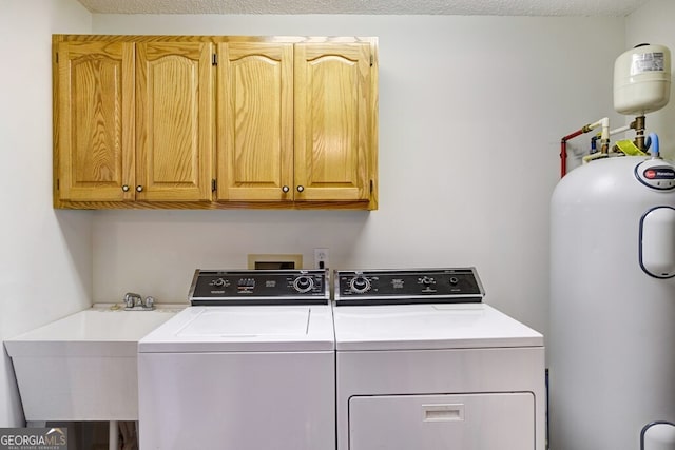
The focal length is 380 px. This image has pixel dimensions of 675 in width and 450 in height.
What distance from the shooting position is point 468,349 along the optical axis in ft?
4.23

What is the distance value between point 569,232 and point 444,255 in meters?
0.62

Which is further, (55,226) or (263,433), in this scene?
(55,226)

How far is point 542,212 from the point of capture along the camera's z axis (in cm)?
212

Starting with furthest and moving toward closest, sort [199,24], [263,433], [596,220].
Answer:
[199,24] → [596,220] → [263,433]

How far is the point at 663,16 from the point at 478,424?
6.99 feet

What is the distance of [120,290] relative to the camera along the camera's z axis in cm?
209

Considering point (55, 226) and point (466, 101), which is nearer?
point (55, 226)

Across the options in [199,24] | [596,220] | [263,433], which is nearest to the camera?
[263,433]

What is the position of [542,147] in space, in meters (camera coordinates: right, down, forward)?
(1.14, -0.43, 2.12)

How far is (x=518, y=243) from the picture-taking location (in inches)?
83.7

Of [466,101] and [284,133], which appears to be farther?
[466,101]

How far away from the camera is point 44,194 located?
1716 mm

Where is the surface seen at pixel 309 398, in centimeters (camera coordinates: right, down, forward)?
(-9, 57, 126)

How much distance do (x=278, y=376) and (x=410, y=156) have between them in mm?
1362

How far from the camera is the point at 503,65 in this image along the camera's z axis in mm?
2104

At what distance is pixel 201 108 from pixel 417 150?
44.3 inches

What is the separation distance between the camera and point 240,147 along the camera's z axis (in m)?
1.76

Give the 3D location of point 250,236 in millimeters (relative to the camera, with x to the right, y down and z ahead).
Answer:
(-477, 64, 2094)

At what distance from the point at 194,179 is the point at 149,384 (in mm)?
897

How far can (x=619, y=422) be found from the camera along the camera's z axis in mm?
1542

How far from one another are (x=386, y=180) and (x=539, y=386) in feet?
3.99

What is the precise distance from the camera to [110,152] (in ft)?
5.78
